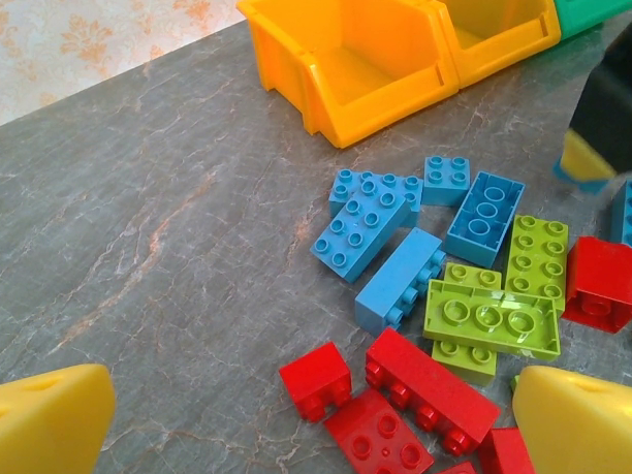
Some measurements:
which is deeper point (575,71) or point (238,202)
A) point (575,71)
B) point (238,202)
A
Point (452,81) is how far from the camera?
A) 0.560 m
B) 0.337 m
B
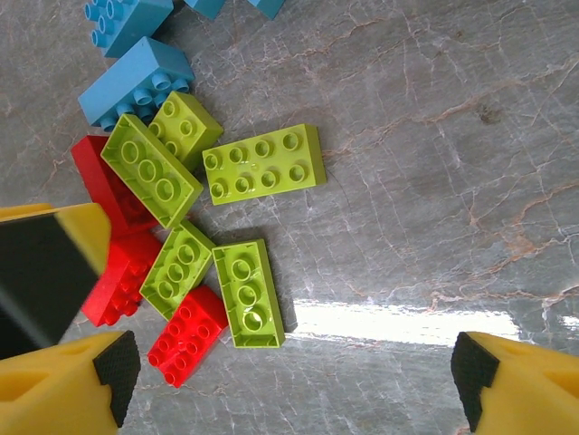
which is deeper point (7,129) or point (389,355)
A) point (389,355)
B) point (7,129)
B
Point (170,341) is how far from the camera?
A) 0.387 m
B) 0.228 m
B
